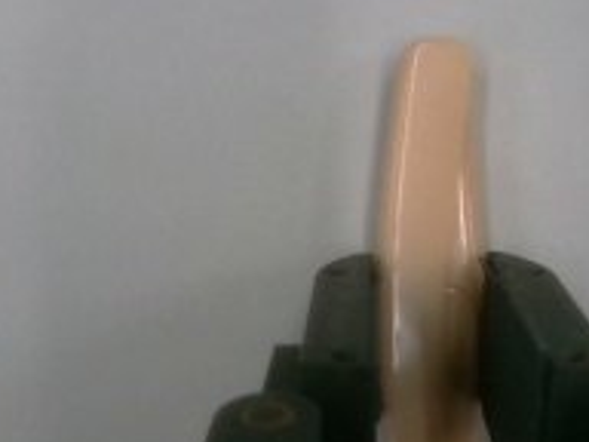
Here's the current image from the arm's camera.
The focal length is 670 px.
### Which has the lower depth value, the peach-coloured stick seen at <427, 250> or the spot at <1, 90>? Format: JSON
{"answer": "peach-coloured stick seen at <427, 250>"}

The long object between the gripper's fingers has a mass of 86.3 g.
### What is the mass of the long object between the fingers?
86.3 g

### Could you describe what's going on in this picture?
A dark two-fingered gripper reaches in from the bottom of the view, with a long, smooth, peach-coloured object between its fingers. The object has a rounded end and shiny edges, and it points towards the top of the picture. Behind it is a plain grey surface with nothing else on it.

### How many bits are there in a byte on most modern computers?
Eight bits

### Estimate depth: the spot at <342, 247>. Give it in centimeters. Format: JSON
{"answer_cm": 11.0}

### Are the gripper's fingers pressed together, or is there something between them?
Something is between them

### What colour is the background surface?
The background surface is plain grey.

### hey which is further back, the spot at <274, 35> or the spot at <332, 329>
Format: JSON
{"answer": "spot at <274, 35>"}

